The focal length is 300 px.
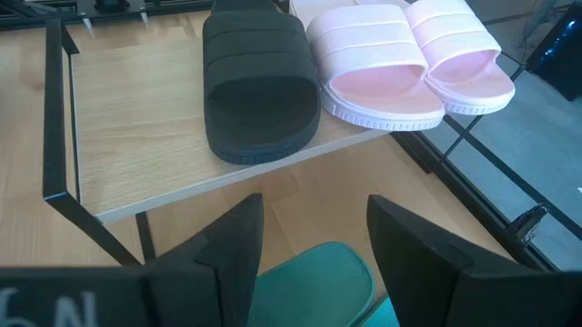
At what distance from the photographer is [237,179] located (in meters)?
0.226

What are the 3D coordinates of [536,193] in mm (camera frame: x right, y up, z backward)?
(1321, -174, -1548)

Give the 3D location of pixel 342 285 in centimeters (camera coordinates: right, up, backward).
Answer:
(5.3, -12.2, -28.8)

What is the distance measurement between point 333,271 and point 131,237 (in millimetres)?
221

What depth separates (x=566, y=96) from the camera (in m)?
2.186

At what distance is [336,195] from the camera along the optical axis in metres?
0.389

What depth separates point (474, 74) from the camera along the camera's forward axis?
0.291 meters

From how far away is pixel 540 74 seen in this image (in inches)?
93.41

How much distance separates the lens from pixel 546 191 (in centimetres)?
156.9

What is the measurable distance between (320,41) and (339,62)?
3.2 cm

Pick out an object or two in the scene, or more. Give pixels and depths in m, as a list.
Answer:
- green slide (314, 282): 0.288 m
- black slide (259, 83): 0.215 m

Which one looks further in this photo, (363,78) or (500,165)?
(500,165)

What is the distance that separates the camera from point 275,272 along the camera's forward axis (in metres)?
0.289

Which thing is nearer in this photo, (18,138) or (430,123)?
(430,123)

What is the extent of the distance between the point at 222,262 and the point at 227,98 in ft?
0.561

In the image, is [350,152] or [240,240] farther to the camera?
[350,152]

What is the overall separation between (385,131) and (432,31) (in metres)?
0.110

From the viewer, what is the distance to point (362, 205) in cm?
38.2
